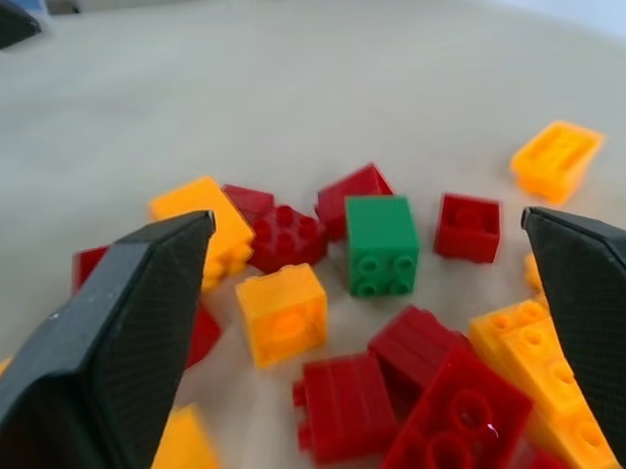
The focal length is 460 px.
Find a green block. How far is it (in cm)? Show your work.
Location: (379, 244)
Endpoints: (381, 196), (384, 295)
Apparent size = √((384 − 381)² + (295 − 196)²) = 99 px
Physical size ≈ 4.8 cm
Depth = focal length × physical size ÷ apparent size = 460 × 4.8 ÷ 99 = 22.3 cm
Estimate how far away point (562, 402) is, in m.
0.146
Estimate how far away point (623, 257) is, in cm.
7.1
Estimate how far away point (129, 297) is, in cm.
6.4
